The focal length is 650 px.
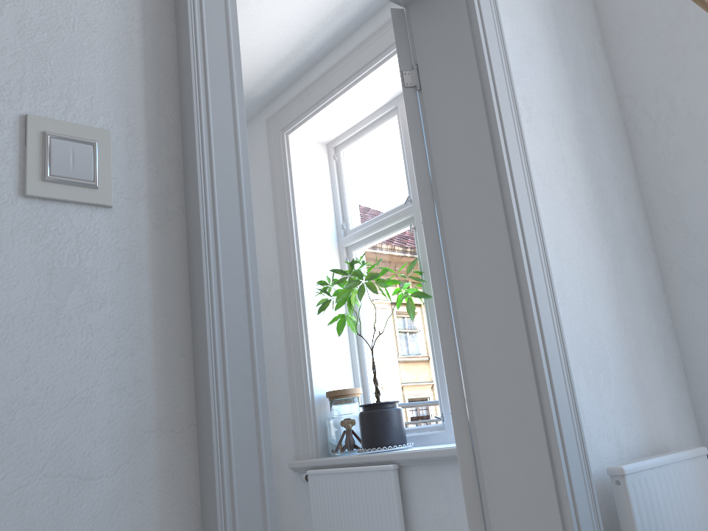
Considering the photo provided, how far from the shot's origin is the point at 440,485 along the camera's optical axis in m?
2.80

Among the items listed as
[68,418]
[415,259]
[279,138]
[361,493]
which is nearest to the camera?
[68,418]

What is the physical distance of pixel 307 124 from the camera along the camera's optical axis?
3864mm

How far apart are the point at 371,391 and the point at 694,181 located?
216 centimetres

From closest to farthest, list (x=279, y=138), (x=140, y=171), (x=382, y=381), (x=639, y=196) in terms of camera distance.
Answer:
(x=140, y=171), (x=639, y=196), (x=382, y=381), (x=279, y=138)

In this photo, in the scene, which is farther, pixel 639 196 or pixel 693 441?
pixel 639 196

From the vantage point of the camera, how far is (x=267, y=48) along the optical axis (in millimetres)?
3561

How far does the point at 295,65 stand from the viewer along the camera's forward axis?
148 inches

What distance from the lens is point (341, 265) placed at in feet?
13.0

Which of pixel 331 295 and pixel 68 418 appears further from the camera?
pixel 331 295

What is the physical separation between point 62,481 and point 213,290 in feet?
1.10

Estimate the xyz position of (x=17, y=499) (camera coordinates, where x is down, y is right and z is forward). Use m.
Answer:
(0.29, -0.42, 0.82)

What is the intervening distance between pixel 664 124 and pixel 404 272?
5.56 ft

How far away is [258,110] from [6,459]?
3608 millimetres

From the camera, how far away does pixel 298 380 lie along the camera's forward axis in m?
3.65

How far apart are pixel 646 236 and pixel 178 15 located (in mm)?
1645

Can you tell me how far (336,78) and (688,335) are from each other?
2.29 meters

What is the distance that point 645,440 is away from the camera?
1.79 metres

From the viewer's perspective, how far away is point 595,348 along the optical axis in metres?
1.76

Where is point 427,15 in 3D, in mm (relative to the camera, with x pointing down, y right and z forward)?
(-728, 213, 1893)

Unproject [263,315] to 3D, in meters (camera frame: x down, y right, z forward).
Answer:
(0.31, -0.56, 4.01)

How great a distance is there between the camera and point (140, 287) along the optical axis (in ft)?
3.27

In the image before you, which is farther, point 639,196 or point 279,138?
point 279,138
